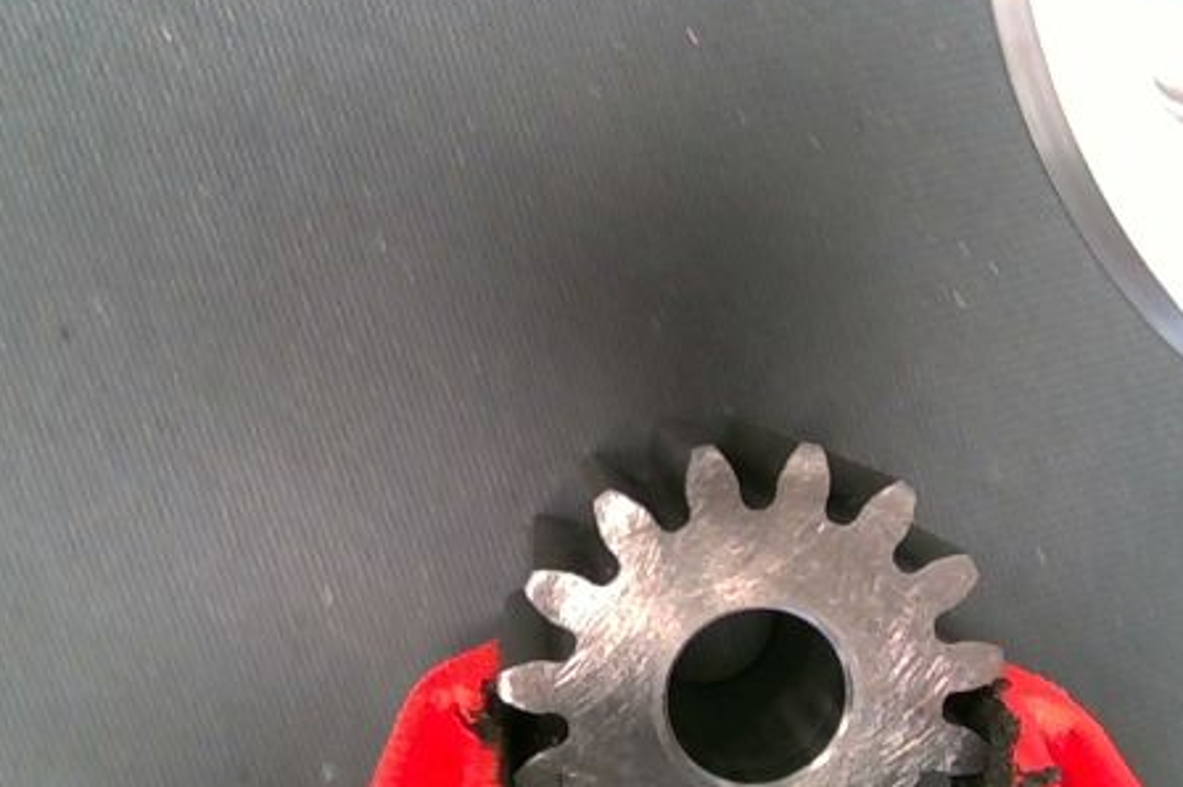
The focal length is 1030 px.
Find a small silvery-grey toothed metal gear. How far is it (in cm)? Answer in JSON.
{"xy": [790, 561], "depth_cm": 8.5}
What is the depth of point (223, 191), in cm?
9.7
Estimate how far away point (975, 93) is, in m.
0.107
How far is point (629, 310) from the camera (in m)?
0.104
